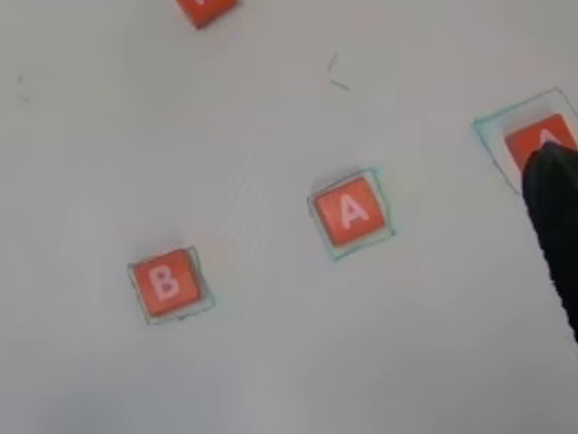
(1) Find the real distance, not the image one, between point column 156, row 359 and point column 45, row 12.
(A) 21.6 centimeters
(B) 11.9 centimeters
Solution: (A) 21.6 centimeters
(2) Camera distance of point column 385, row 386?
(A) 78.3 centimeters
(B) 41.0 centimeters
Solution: (B) 41.0 centimeters
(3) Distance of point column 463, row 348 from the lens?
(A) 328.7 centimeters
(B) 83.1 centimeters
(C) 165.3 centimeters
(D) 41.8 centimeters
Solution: (D) 41.8 centimeters
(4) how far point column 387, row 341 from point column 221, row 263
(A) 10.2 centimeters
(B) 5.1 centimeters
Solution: (A) 10.2 centimeters
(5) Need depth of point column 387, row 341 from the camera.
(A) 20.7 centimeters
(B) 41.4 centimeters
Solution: (B) 41.4 centimeters
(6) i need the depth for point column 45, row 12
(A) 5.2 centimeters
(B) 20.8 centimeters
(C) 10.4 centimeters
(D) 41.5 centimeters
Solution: (D) 41.5 centimeters
